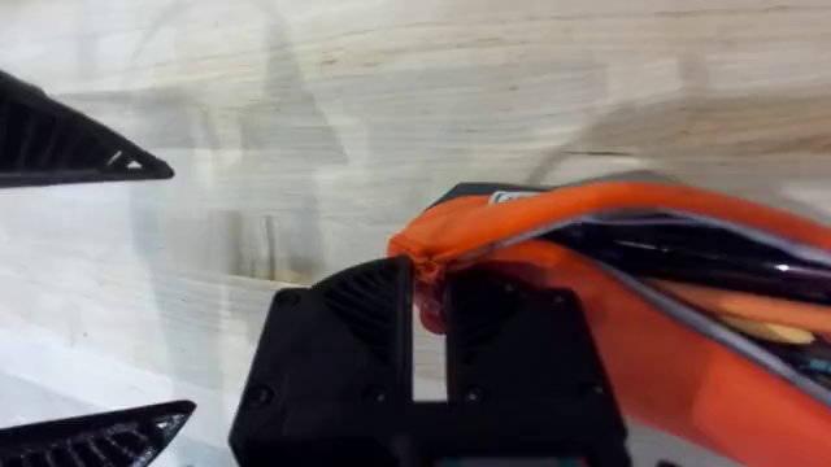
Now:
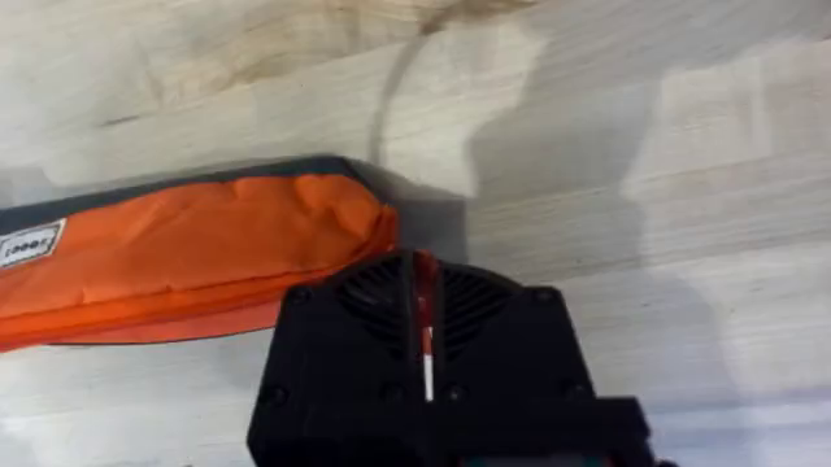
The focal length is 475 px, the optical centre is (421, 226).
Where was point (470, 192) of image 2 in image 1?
out of view
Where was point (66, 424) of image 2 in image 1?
hidden
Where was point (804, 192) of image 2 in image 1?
out of view
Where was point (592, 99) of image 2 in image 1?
out of view
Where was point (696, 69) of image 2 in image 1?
out of view
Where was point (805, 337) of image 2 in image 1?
out of view
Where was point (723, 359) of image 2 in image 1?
out of view
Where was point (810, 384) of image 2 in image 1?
out of view
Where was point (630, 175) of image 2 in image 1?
out of view
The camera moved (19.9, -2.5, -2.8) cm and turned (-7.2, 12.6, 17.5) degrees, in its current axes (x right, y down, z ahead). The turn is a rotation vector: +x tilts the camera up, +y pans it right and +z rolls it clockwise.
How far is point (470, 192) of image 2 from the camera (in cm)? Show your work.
Same point in image 1: out of view, so can't triangulate
Estimated depth ≈ 25.1 cm
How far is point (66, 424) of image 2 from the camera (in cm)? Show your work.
Same point in image 1: hidden, so can't triangulate
Estimated depth ≈ 34.1 cm
